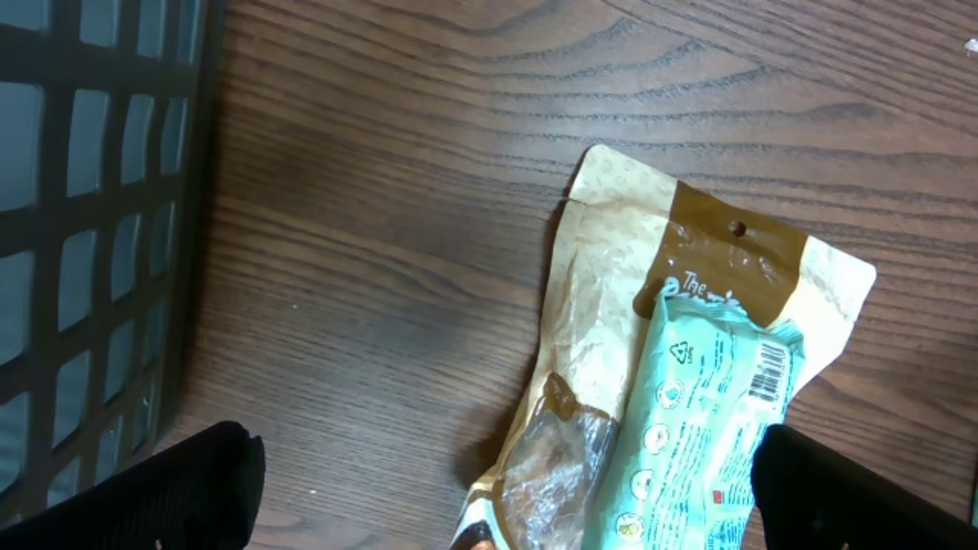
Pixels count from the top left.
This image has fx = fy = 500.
Operator: Up or down in the image: which way must the brown pouch located at <653, 239> move to reach the teal packet located at <718, 365>?
A: up
B: down
Robot: B: down
Operator: Does the brown pouch located at <653, 239> have to shift right or left so it's in the horizontal middle of the photo?
A: left
B: right
Robot: A: left
Operator: is the teal packet located at <718, 365> on the left or right of the robot's hand in this shot?
A: right
B: left
Robot: A: right
